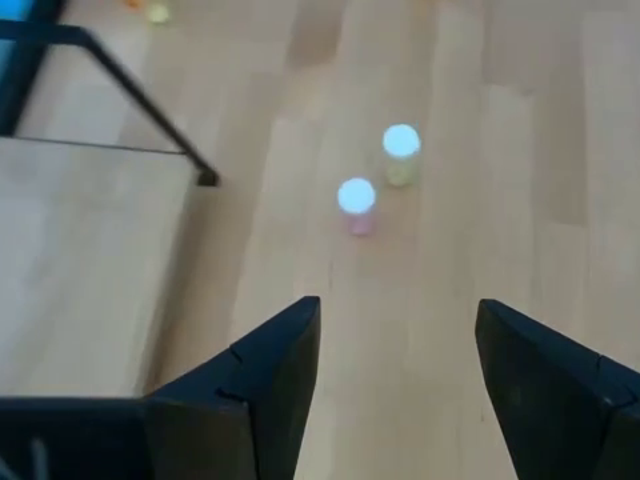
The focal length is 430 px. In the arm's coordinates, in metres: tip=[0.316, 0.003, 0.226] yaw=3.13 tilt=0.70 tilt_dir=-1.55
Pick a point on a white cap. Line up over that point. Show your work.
White cap: pixel (355, 195)
Going straight down, the gripper lands at: (383, 374)
Gap right in the picture ~ -0.019 m
Gap up in the picture ~ 0.117 m
Picture right, in the arm's axes = (cos(yaw), sin(yaw)) = (cos(3.13), sin(3.13)) = (-1.000, 0.012)
Picture up, in the arm's axes = (-sin(yaw), cos(yaw)) = (-0.012, -1.000)
Move = gap right * picture right + gap up * picture up = -0.019 * (-1.000, 0.012) + 0.117 * (-0.012, -1.000) = (0.018, -0.117) m
New position = tip + move = (0.316, 0.003) + (0.018, -0.117) = (0.334, -0.114) m
Length of the move = sqrt(0.018**2 + (-0.117)**2) = 0.118 m
Lined up already (within 0.02 m)? 0.118 >= 0.02, so no
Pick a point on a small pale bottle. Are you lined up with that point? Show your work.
Small pale bottle: pixel (403, 146)
Going straight down, the gripper lands at: (383, 374)
Gap right in the picture ~ 0.016 m
Gap up in the picture ~ 0.156 m
Picture right, in the arm's axes = (cos(yaw), sin(yaw)) = (cos(3.13), sin(3.13)) = (-1.000, 0.012)
Picture up, in the arm's axes = (-sin(yaw), cos(yaw)) = (-0.012, -1.000)
Move = gap right * picture right + gap up * picture up = 0.016 * (-1.000, 0.012) + 0.156 * (-0.012, -1.000) = (-0.018, -0.156) m
New position = tip + move = (0.316, 0.003) + (-0.018, -0.156) = (0.298, -0.153) m
Length of the move = sqrt((-0.018)**2 + (-0.156)**2) = 0.157 m
Lined up (within 0.02 m)? 0.157 >= 0.02, so no
